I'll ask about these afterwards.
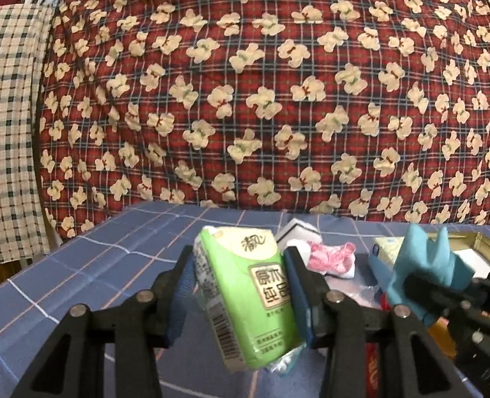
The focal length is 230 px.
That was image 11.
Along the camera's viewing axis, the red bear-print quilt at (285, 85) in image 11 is forty-six centimetres out.
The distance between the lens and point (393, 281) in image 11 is thirteen centimetres.
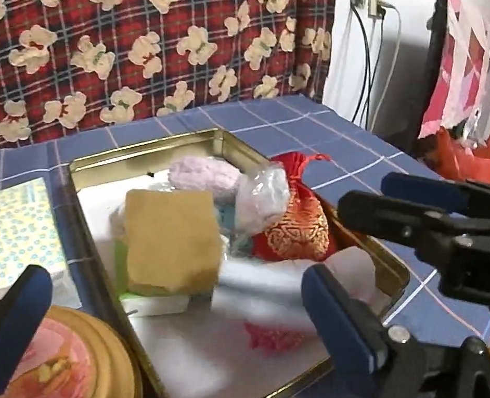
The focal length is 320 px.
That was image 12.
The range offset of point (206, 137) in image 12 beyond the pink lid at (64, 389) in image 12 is twenty-seven centimetres.
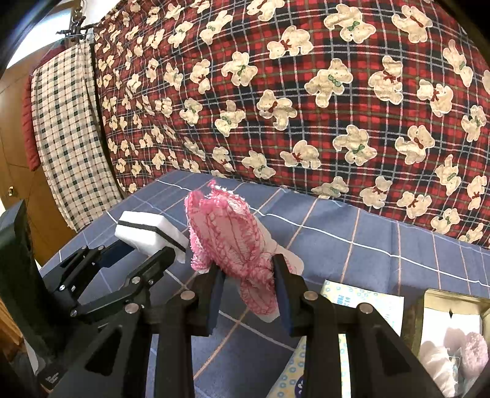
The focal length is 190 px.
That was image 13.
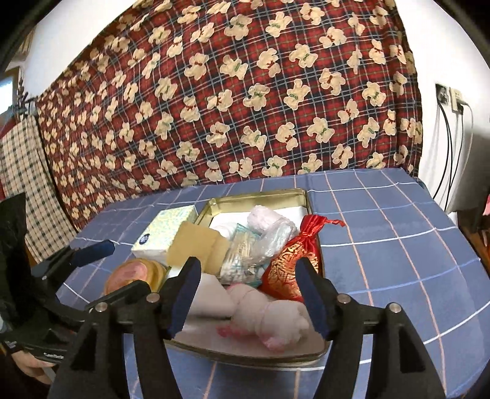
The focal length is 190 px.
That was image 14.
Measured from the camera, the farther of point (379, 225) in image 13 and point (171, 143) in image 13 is point (171, 143) in image 13.
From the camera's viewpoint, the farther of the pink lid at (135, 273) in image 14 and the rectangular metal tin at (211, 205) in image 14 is the rectangular metal tin.
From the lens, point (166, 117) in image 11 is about fifty-one centimetres away.
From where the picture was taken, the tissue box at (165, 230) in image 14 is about thirty-one centimetres away.
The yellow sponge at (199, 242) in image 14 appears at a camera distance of twenty-one centimetres.
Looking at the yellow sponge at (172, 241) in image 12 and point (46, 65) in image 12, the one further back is point (46, 65) in image 12.
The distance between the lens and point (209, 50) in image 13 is twenty-six centimetres.
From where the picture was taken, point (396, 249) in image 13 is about twenty-three centimetres away.
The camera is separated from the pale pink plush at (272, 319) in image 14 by fifteen centimetres.
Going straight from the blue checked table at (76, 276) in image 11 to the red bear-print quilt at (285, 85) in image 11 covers fifty-three centimetres.
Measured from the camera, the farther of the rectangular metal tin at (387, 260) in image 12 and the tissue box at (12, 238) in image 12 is the rectangular metal tin.
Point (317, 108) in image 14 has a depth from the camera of forty-one centimetres.
